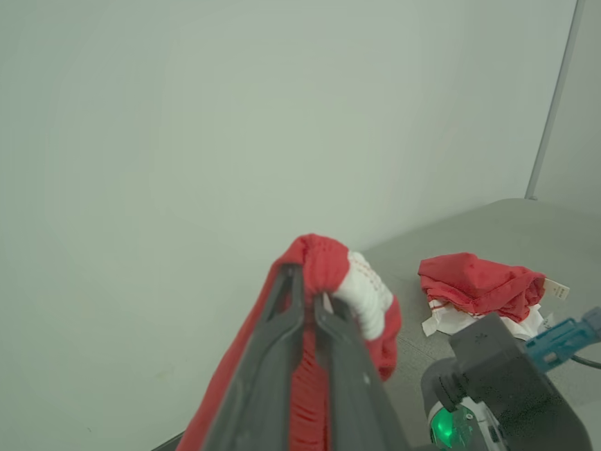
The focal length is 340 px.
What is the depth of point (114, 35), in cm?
37.0
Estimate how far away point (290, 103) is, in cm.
56.2
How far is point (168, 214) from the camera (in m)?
0.487
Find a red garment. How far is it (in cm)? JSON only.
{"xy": [485, 286], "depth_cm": 45.4}
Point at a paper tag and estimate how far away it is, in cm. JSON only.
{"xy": [553, 284], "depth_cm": 44.0}
